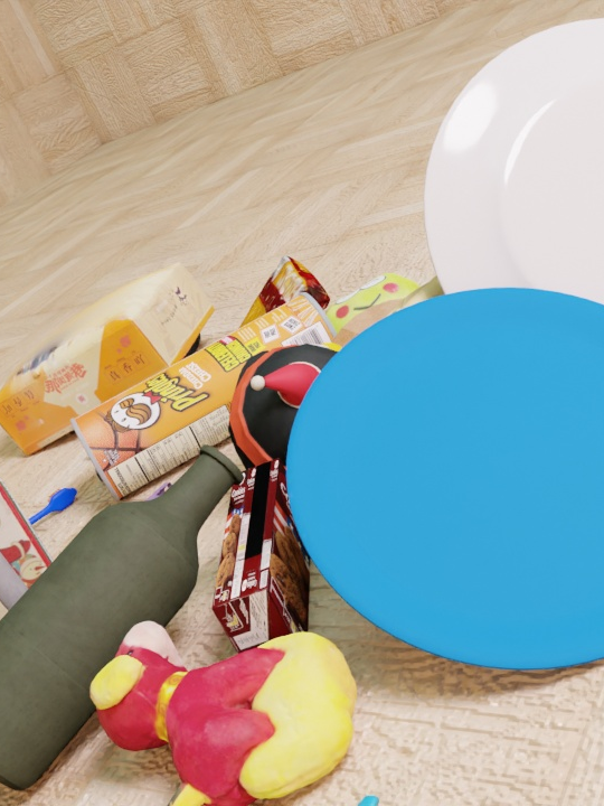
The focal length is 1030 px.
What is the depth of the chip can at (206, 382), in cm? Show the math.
Edge pixels: (90, 461), (331, 324)
Real span parallel to the image plane ≈ 22.4 cm
Apparent span = √((331 - 90)² + (461 - 324)²) = 277 px
Depth = focal length × real span / apparent span = 1030 × 22.4 / 277 = 83.3 cm
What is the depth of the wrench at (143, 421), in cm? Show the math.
Edge pixels: (91, 460), (208, 393)
Real span parallel to the image plane ≈ 12.8 cm
Apparent span = √((208 - 91)² + (460 - 393)²) = 135 px
Depth = focal length × real span / apparent span = 1030 × 12.8 / 135 = 97.7 cm
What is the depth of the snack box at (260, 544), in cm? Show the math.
Edge pixels: (259, 465), (259, 644)
Real span parallel to the image plane ≈ 10.5 cm
Apparent span = 644 - 465 = 179 px
Depth = focal length × real span / apparent span = 1030 × 10.5 / 179 = 60.4 cm
